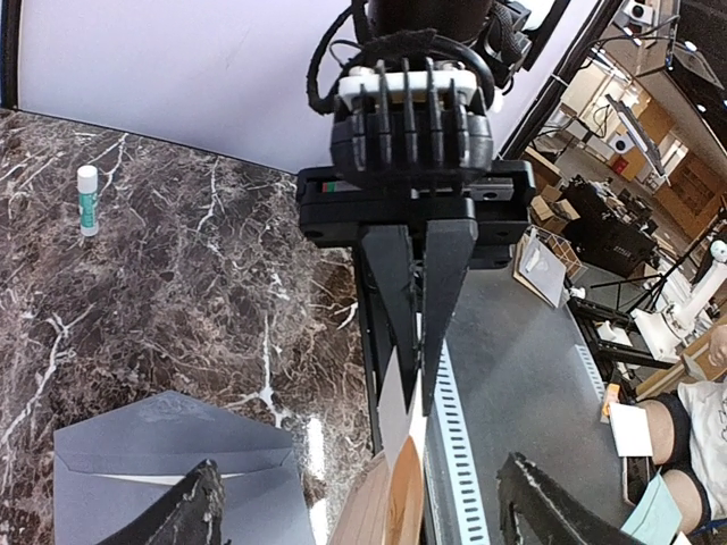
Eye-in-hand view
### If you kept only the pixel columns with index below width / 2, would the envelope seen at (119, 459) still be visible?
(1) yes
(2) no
1

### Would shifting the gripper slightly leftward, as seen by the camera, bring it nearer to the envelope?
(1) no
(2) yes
2

